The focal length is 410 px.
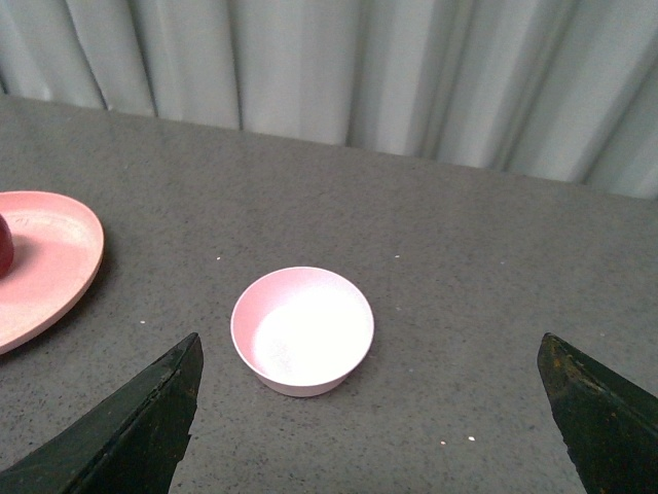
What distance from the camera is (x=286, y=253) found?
0.469 m

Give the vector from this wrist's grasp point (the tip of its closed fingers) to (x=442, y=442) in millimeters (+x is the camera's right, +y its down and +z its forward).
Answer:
(83, 130, 227)

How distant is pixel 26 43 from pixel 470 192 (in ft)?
2.286

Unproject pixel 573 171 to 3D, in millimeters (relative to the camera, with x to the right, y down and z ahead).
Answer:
(375, -124, 625)

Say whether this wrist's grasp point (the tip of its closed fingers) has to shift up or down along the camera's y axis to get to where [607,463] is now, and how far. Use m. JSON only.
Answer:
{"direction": "down", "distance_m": 0.018}

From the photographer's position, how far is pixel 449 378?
36.8 cm

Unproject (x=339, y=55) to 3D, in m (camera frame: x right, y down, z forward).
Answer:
(0.014, -0.269, 0.557)

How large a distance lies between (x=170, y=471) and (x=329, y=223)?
17.11 inches

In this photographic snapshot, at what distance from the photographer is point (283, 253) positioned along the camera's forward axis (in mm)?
469

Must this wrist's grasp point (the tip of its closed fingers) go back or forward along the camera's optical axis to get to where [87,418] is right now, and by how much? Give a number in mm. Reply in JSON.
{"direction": "back", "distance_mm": 30}

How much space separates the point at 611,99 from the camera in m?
0.542

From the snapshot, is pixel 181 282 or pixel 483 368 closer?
pixel 483 368

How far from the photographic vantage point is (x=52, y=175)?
55.1 cm

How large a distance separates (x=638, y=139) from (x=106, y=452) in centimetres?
74.4

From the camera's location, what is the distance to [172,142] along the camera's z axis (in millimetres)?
624

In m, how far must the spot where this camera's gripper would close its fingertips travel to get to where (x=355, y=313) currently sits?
0.280

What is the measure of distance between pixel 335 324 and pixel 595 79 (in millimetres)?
479

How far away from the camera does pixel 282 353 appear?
0.375 m

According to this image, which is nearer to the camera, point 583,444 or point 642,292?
point 583,444

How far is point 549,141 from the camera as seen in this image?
61.8 centimetres

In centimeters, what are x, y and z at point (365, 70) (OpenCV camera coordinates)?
(5.2, -26.2, 58.9)

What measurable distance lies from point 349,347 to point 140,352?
18.8 centimetres

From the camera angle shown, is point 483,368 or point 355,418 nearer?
point 355,418

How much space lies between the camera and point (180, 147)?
616 millimetres

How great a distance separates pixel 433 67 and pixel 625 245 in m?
0.344

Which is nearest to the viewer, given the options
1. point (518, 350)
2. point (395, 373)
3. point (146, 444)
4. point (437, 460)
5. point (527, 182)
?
point (146, 444)

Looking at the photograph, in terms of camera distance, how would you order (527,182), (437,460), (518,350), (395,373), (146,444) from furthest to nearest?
(527,182)
(518,350)
(395,373)
(437,460)
(146,444)
